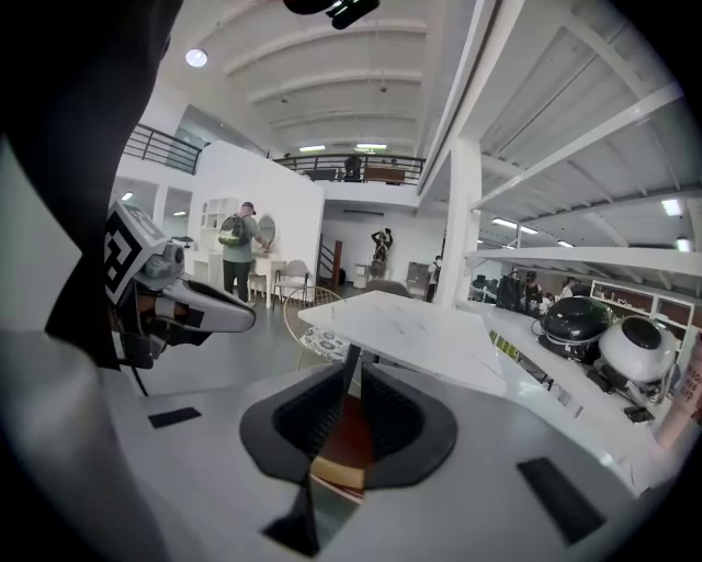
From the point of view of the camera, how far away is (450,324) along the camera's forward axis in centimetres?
64.6

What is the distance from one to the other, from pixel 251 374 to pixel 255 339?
55.6 centimetres

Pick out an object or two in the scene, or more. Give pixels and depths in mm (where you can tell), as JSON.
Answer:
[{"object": "seat", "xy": [349, 431]}, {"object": "table", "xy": [411, 329], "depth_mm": 573}]

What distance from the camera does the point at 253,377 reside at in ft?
3.49

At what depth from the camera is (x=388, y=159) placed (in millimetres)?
3526

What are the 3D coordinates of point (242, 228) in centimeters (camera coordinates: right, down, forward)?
(-146.2, -71.2, 193.4)

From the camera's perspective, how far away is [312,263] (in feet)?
8.69

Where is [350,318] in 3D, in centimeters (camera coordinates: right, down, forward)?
(-0.5, 14.4, 63.0)

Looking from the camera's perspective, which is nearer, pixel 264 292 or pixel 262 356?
pixel 262 356

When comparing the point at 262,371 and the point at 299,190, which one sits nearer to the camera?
the point at 262,371

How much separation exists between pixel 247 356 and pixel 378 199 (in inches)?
147.11

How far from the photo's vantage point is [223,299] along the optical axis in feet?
0.50

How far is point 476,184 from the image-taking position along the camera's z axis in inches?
45.77

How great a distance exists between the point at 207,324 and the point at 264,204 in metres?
3.16

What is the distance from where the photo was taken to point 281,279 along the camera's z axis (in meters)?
2.67

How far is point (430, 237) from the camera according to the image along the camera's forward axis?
433.3 cm

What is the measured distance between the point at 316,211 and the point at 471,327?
2.54m

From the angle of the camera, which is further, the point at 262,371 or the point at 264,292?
the point at 264,292
